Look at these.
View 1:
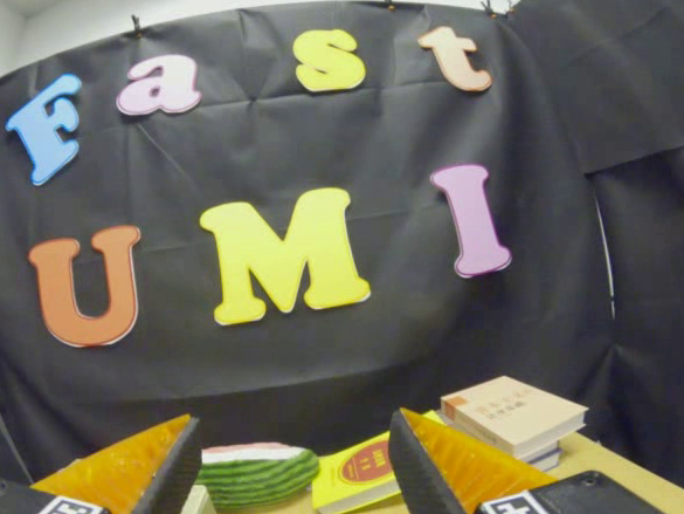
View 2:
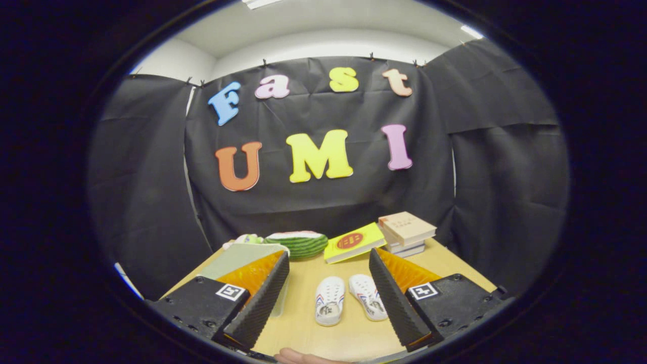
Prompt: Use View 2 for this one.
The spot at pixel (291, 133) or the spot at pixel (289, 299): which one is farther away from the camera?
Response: The spot at pixel (291, 133).

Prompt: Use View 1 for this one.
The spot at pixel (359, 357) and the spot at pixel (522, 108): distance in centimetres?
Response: 86.7 centimetres.

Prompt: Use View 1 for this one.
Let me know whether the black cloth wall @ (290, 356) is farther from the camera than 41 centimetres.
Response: Yep.

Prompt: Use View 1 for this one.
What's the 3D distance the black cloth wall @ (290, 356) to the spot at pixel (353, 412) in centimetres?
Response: 20.6 centimetres.

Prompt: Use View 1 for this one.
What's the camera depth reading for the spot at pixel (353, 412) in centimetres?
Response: 75.9 centimetres.

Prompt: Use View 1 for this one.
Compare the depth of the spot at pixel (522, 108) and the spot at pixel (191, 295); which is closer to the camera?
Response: The spot at pixel (191, 295).

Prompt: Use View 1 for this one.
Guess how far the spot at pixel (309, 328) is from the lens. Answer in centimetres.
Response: 75.4 centimetres.

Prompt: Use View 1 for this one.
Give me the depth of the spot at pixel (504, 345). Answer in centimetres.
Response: 83.7 centimetres.

